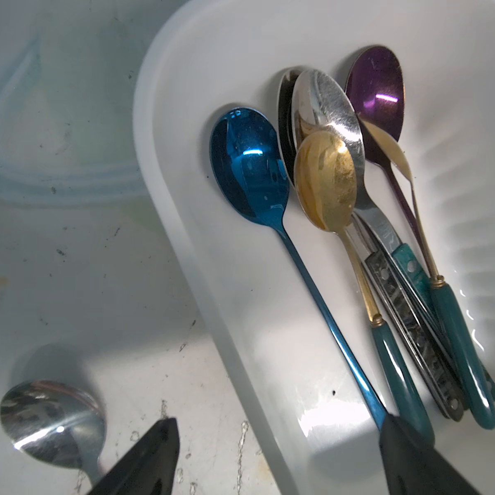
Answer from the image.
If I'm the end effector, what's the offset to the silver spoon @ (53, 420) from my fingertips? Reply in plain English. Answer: 9.8 cm to the left, 2.4 cm down and 1.5 cm forward, relative to the hand.
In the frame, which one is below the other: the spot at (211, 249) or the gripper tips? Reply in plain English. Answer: The gripper tips appear below the spot at (211, 249) in the frame.
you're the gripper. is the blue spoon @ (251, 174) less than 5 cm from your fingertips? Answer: Nope.
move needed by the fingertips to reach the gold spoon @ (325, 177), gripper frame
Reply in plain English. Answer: To get to the gold spoon @ (325, 177): 2.1 cm to the right, 6.0 cm up and 7.3 cm forward.
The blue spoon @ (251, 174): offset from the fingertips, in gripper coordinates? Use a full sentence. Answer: You'd move 1.5 cm to the left, 6.2 cm up and 7.4 cm forward.
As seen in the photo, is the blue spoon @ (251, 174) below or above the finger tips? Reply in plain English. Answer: In the photo, the blue spoon @ (251, 174) is above the finger tips.
